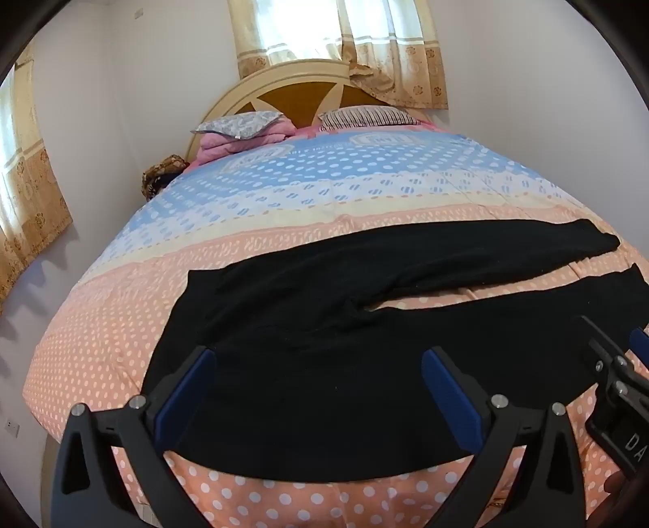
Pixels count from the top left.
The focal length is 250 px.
Estimate how far from the lens point (403, 386) is.
A) 17.7 centimetres B) 8.5 centimetres
Answer:
A
Depth reading at point (407, 286)?
A) 101.3 centimetres B) 50.8 centimetres C) 25.5 centimetres D) 12.8 centimetres
Answer:
C
When you look at this photo, can you tell me which of the two, point (217, 202) or point (213, 252), is positioned farther away from the camera that took it?
A) point (213, 252) B) point (217, 202)
Answer:
B
Compared with point (261, 336), is point (332, 116) farther from the camera?
A) No B) Yes
Answer:
B
Tell me how far into the scene point (439, 460) sits, measured from the camera.
A) 7.5 centimetres B) 12.7 centimetres
Answer:
B
